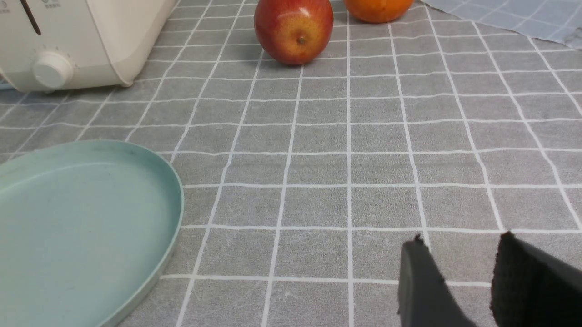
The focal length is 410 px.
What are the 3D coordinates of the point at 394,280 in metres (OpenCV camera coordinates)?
(0.057, 0.066, 0.250)

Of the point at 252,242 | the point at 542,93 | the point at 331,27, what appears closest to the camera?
the point at 252,242

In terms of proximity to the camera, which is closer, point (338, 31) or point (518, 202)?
point (518, 202)

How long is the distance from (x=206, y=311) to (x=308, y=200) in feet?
0.342

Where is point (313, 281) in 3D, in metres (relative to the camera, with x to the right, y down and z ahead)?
(0.008, 0.068, 0.254)

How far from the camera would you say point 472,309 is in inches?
9.18

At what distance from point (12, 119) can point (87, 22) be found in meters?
0.138

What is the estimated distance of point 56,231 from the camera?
29.5 cm

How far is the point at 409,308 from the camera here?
0.282ft

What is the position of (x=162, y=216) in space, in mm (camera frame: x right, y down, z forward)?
(-99, 33, 296)

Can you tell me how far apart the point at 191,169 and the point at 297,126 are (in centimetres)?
10.1

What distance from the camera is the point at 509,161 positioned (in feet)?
1.039

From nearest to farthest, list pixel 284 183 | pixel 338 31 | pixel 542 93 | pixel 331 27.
pixel 284 183 → pixel 542 93 → pixel 331 27 → pixel 338 31

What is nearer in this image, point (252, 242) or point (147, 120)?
point (252, 242)

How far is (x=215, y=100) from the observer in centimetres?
41.3

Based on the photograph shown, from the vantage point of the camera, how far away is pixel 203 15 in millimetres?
575

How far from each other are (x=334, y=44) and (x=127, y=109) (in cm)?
24.0

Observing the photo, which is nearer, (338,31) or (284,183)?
(284,183)

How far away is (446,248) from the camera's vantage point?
26.4 centimetres

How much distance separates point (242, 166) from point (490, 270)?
0.194 m

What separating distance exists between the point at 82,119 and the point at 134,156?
10.9 centimetres

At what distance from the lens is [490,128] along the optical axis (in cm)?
34.8

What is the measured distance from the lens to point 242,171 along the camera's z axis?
1.089 ft
